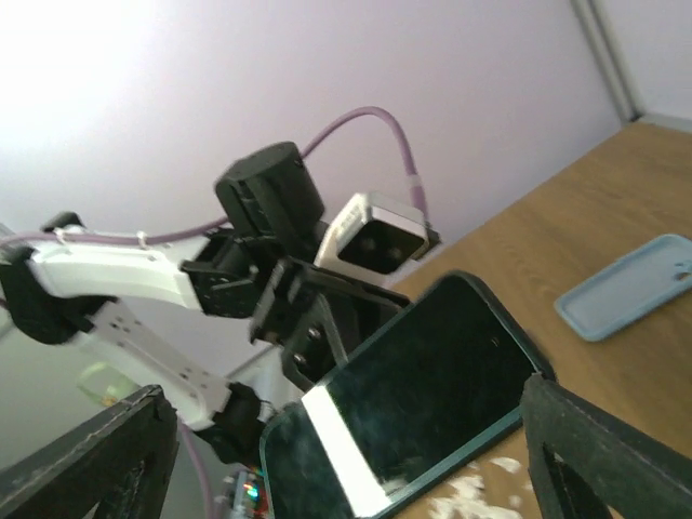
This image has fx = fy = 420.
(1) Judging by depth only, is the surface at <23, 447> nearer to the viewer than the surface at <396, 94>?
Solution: No
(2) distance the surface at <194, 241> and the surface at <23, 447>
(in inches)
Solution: 40.9 inches
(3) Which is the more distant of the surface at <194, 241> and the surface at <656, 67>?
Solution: The surface at <656, 67>
